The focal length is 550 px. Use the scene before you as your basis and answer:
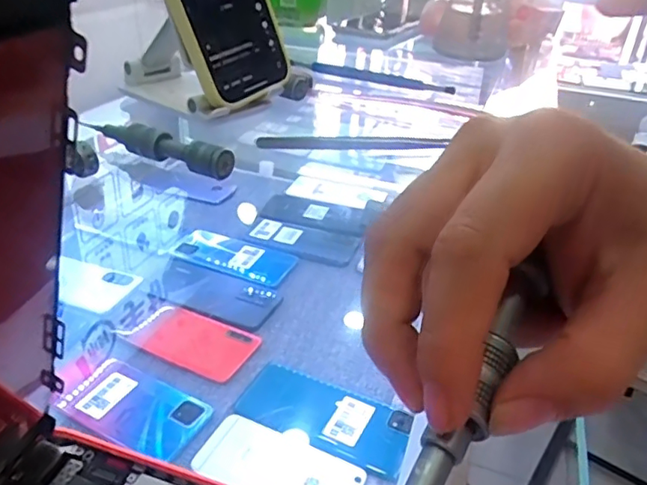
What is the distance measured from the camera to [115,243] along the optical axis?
2.421 feet

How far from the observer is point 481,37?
57.8 cm

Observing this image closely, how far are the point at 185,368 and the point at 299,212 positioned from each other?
342 mm

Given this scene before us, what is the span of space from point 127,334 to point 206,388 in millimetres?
119

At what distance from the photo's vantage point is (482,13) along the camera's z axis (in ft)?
1.898

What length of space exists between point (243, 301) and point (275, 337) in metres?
0.067

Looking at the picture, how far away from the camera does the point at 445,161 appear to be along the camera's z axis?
150 millimetres

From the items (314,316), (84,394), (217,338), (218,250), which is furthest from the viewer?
(218,250)

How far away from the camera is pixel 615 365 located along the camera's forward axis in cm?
12.5

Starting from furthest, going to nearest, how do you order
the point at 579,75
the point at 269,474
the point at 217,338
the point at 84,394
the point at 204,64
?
the point at 579,75 > the point at 217,338 > the point at 84,394 > the point at 269,474 > the point at 204,64

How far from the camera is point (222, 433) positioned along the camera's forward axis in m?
0.485

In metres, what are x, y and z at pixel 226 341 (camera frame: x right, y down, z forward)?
(-0.102, 0.104, 0.580)

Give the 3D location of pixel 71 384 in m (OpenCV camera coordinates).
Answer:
(-0.236, 0.133, 0.517)

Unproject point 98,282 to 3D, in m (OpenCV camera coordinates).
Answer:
(-0.269, 0.048, 0.660)

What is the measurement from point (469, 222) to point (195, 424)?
1.388 feet

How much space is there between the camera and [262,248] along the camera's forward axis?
741 millimetres

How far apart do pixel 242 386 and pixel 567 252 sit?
44.1 centimetres

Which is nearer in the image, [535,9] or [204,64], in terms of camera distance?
[204,64]

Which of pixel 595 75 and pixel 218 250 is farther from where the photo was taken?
pixel 595 75

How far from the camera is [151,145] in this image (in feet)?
1.018

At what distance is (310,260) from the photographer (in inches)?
28.81

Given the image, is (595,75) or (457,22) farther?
(595,75)

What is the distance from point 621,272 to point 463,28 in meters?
0.511
